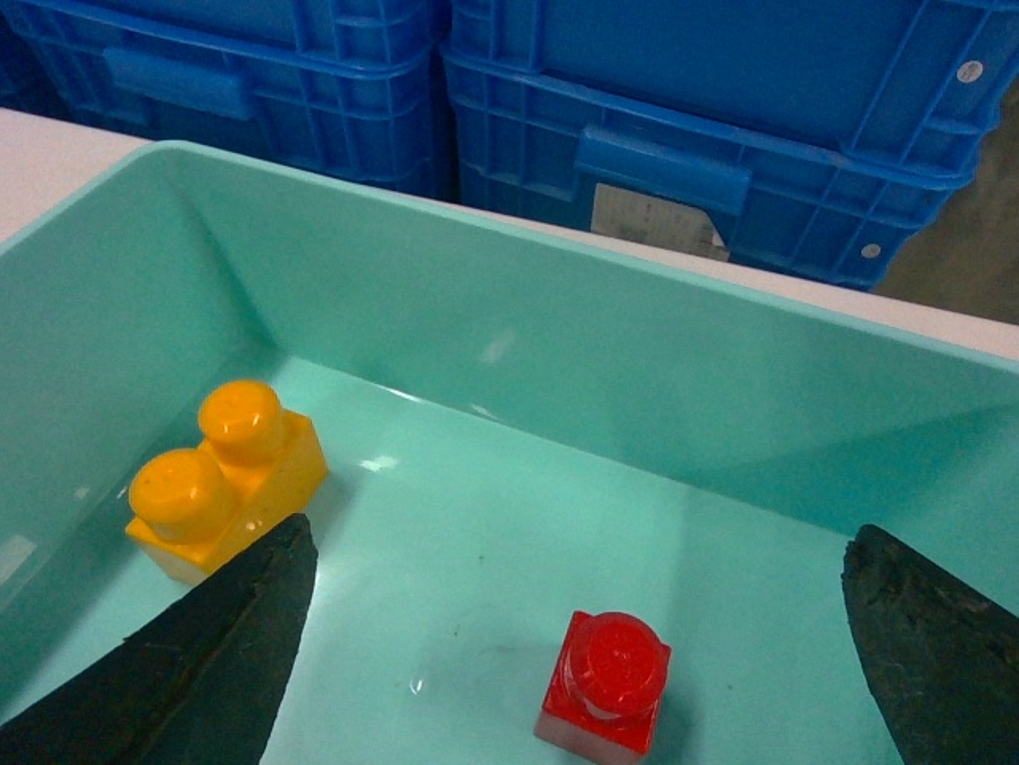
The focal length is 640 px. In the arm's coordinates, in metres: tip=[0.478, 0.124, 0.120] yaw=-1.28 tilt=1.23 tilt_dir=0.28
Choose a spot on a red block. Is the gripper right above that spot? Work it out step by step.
Red block: at (605, 682)
Going straight down, the gripper lands at: (539, 713)
Error right in the image ≈ 0.016 m
Error up in the image ≈ 0.002 m
Image right, in the arm's axes = (cos(yaw), sin(yaw)) = (cos(-1.28), sin(-1.28)) = (0.287, -0.958)
Image up, in the arm's axes = (-sin(yaw), cos(yaw)) = (0.958, 0.287)
Move = error right × image right + error up × image up = 0.016 × (0.287, -0.958) + 0.002 × (0.958, 0.287) = (0.007, -0.015) m
New position = tip + move = (0.478, 0.124) + (0.007, -0.015) = (0.485, 0.109) m
Distance to move = √(0.007² + (-0.015)²) = 0.017 m
Lined up (within 0.02 m)? 0.017 < 0.02, so yes
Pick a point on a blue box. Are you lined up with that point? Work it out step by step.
Blue box: at (640, 91)
Going straight down, the gripper lands at: (539, 713)
Error right in the image ≈ 0.058 m
Error up in the image ≈ 0.327 m
Image right, in the arm's axes = (cos(yaw), sin(yaw)) = (cos(-1.28), sin(-1.28)) = (0.287, -0.958)
Image up, in the arm's axes = (-sin(yaw), cos(yaw)) = (0.958, 0.287)
Move = error right × image right + error up × image up = 0.058 × (0.287, -0.958) + 0.327 × (0.958, 0.287) = (0.330, 0.038) m
New position = tip + move = (0.478, 0.124) + (0.330, 0.038) = (0.808, 0.162) m
Distance to move = √(0.330² + 0.038²) = 0.332 m
Lined up (within 0.02 m)? 0.332 ≥ 0.02, so no
